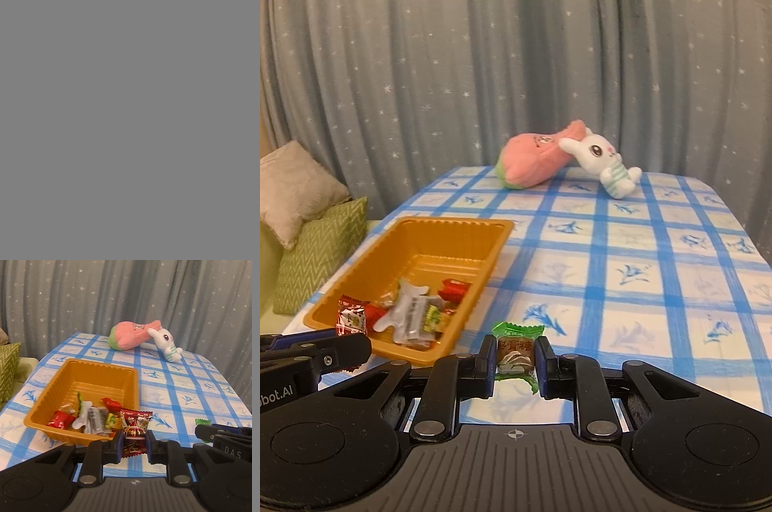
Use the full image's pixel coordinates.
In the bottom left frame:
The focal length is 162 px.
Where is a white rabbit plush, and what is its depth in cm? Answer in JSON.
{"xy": [167, 343], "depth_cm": 66.3}
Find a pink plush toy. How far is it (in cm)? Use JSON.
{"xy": [133, 336], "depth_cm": 65.9}
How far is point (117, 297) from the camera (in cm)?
79.2
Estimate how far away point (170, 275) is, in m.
0.66
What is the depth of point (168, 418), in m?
0.42
